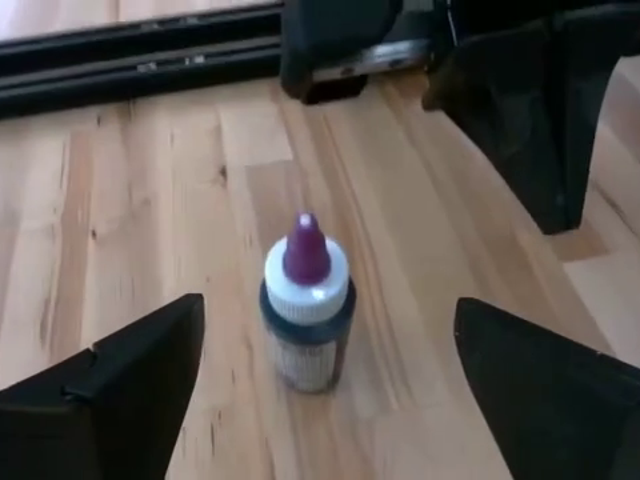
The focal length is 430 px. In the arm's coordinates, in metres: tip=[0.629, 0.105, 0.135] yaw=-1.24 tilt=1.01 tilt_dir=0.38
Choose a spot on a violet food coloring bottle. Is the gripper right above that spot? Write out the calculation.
Violet food coloring bottle: at (306, 320)
Where the gripper would land: (343, 434)
Offset right in the image ~ -0.010 m
Offset up in the image ~ 0.015 m
Image right, in the arm's axes = (cos(yaw), sin(yaw)) = (cos(-1.24), sin(-1.24)) = (0.325, -0.946)
Image up, in the arm's axes = (-sin(yaw), cos(yaw)) = (0.946, 0.325)
Move = offset right * image right + offset up * image up = -0.010 * (0.325, -0.946) + 0.015 * (0.946, 0.325) = (0.011, 0.014) m
Target = tip + move = (0.629, 0.105) + (0.011, 0.014) = (0.640, 0.119) m
Length of the move = sqrt(0.011**2 + 0.014**2) = 0.018 m
Lined up (within 0.02 m)? 0.018 < 0.02, so yes
